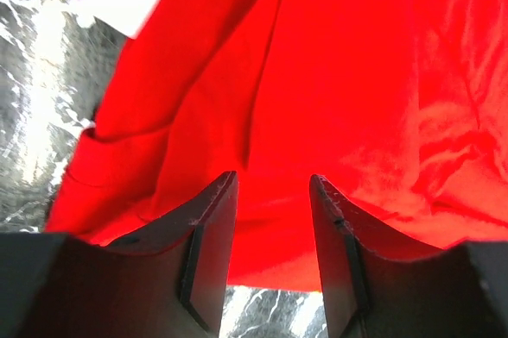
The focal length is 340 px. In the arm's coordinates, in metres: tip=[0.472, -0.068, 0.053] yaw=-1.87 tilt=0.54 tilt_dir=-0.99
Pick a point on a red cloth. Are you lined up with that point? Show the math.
Red cloth: at (377, 61)
Where the gripper would land: (256, 156)
Error right in the picture ≈ 0.062 m
Error up in the picture ≈ 0.044 m
Picture right, in the arm's axes = (cos(yaw), sin(yaw)) = (cos(-1.87), sin(-1.87)) = (-0.295, -0.956)
Picture up, in the arm's axes = (-sin(yaw), cos(yaw)) = (0.956, -0.295)
Move = error right × picture right + error up × picture up = 0.062 × (-0.295, -0.956) + 0.044 × (0.956, -0.295) = (0.024, -0.072) m
Goal = tip + move = (0.472, -0.068) + (0.024, -0.072) = (0.496, -0.140) m
Distance to move = √(0.024² + (-0.072)²) = 0.076 m
Lined up (within 0.02 m)? 0.076 ≥ 0.02, so no
